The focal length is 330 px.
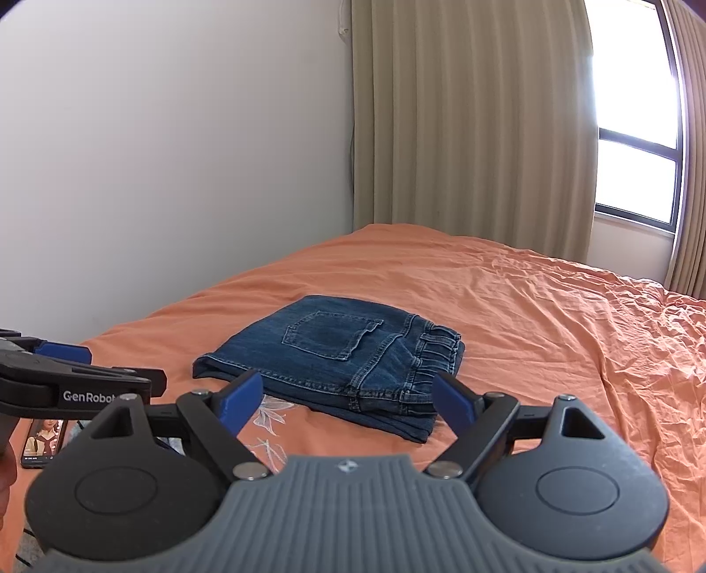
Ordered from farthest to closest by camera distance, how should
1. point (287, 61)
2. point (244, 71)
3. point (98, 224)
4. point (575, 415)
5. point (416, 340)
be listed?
point (287, 61) > point (244, 71) > point (98, 224) > point (416, 340) > point (575, 415)

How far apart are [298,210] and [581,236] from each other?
1429 millimetres

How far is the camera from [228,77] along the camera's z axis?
1017mm

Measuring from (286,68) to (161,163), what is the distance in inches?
30.44

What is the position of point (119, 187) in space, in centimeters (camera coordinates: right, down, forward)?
(-71.2, -33.7, 79.9)

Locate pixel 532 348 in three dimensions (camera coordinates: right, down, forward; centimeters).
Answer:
(32.0, 9.1, 51.5)

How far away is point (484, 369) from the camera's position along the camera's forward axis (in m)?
0.472

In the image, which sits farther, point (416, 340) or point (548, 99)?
point (548, 99)

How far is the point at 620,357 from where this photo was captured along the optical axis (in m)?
0.465

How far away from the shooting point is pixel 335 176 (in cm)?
178.2

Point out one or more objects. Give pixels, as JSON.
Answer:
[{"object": "phone", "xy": [42, 442]}, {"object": "window", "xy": [635, 168]}]

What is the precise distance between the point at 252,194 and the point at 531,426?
4.552ft

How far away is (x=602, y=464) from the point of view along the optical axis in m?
0.048

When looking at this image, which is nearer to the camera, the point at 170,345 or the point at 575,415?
the point at 575,415

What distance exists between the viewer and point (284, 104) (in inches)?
51.54

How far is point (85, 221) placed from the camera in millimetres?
722

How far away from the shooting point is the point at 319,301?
60.3cm

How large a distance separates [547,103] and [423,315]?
139.0cm
